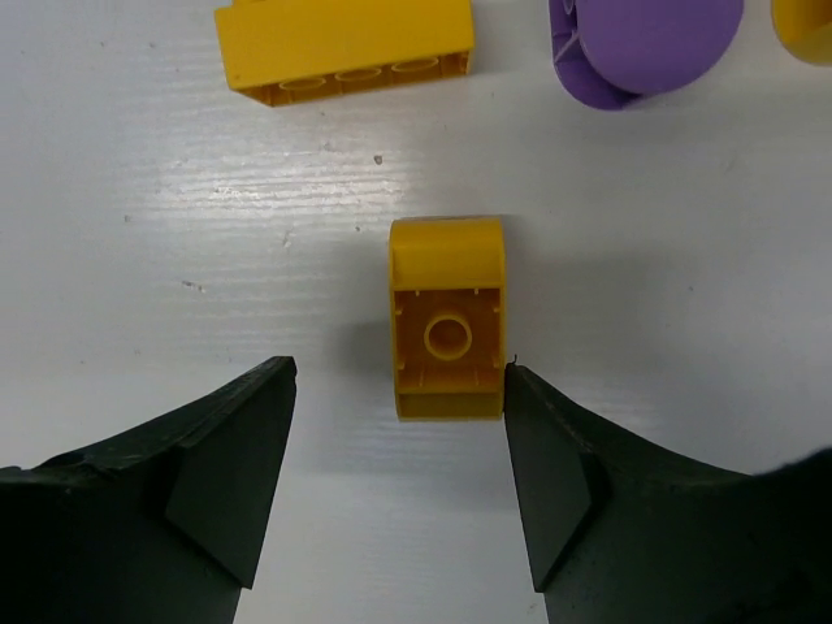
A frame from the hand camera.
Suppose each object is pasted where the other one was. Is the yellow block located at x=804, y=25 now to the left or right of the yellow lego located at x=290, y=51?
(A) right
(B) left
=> (B) left
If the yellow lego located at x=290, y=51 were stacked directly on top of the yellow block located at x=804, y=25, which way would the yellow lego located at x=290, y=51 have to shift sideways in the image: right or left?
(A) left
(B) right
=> (B) right
